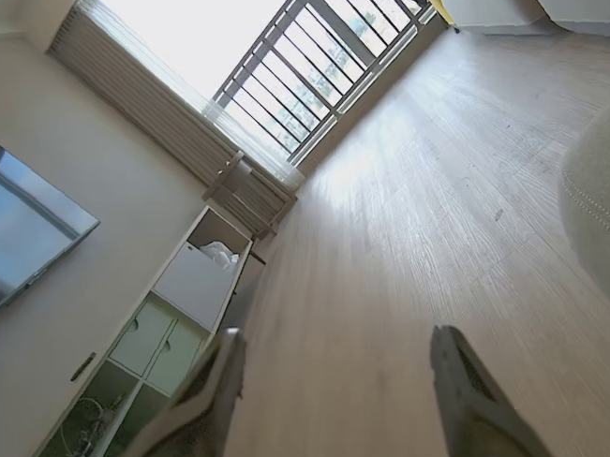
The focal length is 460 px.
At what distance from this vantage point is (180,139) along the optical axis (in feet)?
12.470

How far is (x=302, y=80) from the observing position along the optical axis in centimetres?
390.0

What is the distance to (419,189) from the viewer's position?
1.687 meters

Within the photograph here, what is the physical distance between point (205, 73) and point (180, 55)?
23.0 cm

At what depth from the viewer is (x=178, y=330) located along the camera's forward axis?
6.210ft

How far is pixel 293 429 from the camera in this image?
123.9 centimetres

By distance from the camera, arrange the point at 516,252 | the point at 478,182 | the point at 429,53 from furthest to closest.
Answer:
the point at 429,53 > the point at 478,182 > the point at 516,252

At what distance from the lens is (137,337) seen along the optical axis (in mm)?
1714

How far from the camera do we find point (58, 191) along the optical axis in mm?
2596

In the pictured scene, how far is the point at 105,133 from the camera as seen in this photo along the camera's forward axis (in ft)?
11.399

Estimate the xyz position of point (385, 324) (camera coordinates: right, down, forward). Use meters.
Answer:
(0.216, 0.259, 1.218)

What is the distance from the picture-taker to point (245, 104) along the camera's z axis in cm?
399.8

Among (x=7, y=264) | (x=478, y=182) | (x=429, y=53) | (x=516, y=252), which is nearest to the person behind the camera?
(x=516, y=252)

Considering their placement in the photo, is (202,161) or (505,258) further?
(202,161)

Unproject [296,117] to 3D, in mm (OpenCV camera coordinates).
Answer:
(-64, -914, 4002)

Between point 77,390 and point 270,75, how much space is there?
119.49 inches

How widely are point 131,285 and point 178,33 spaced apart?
2291 mm

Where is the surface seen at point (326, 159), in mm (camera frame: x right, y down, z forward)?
(173, -524, 3689)

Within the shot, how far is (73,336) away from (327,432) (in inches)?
54.63

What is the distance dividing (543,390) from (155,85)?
3.605m

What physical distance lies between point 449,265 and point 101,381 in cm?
119.8

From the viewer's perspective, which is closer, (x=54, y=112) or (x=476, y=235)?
(x=476, y=235)

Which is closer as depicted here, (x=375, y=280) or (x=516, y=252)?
(x=516, y=252)
